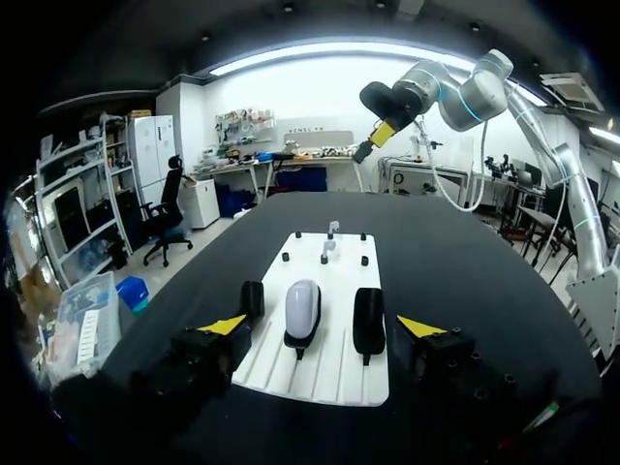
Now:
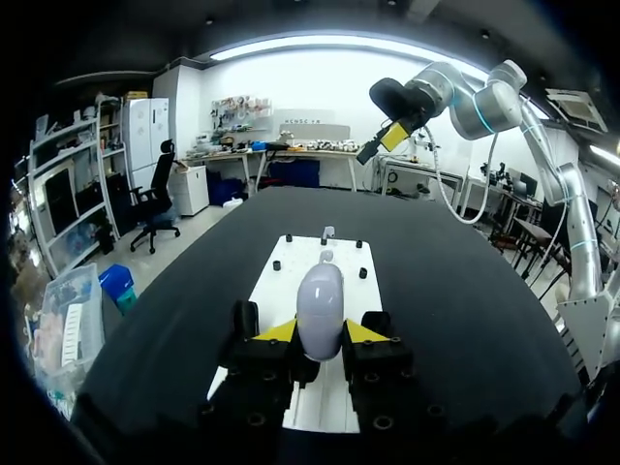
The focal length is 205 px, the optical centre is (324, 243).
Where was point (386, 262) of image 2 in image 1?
[388, 251]
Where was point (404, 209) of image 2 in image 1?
[406, 204]
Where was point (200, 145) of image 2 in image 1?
[206, 159]
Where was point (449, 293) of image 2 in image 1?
[450, 275]
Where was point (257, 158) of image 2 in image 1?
[264, 169]
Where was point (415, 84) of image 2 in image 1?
[401, 85]
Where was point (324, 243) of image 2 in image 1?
[330, 238]
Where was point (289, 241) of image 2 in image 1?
[298, 237]
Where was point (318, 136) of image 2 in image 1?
[322, 143]
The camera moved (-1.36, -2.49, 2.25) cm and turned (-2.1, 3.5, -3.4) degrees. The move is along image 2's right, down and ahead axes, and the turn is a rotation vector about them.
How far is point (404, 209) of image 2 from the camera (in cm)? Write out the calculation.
Match in image 1: (406, 204)
Lens distortion: small
Without the rotation = (406, 204) rotated by (2.1, -3.5, 3.4) degrees = (395, 202)
Shift in x = 395 - 404 = -9 px, too small to triangulate
Depth by eye ≈ 56.4 cm
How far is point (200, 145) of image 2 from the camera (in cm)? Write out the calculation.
Match in image 1: (206, 159)
Lens distortion: too large to triangulate
Depth by eye ≈ 257.4 cm
